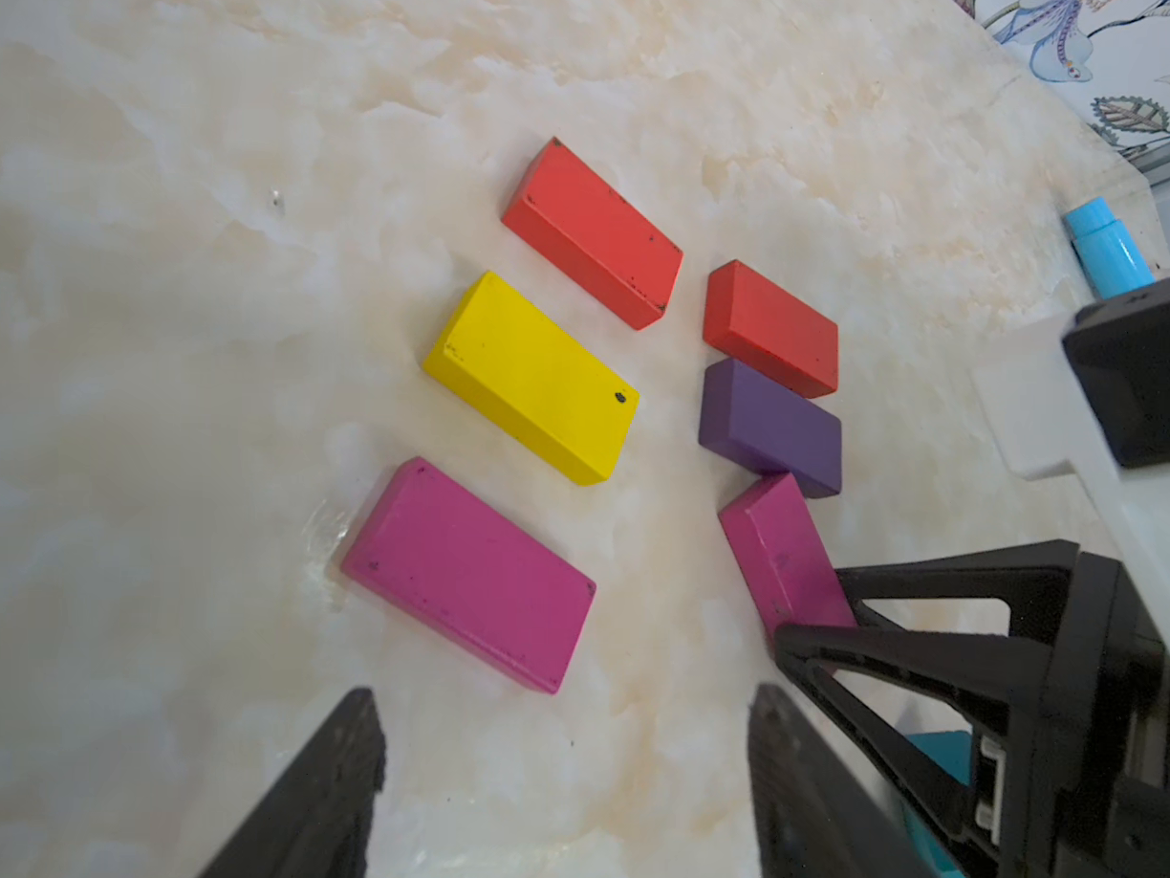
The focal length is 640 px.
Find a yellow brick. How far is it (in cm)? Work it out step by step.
Location: (530, 379)
Edge pixels: (451, 316), (622, 445)
Apparent span = √((622 - 451)² + (445 - 316)²) = 214 px
Physical span ≈ 6.1 cm
Depth = focal length · physical span / apparent span = 640 · 6.1 / 214 = 18.2 cm
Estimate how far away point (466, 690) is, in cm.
16.3
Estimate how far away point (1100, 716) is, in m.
0.143
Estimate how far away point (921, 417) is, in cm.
31.1
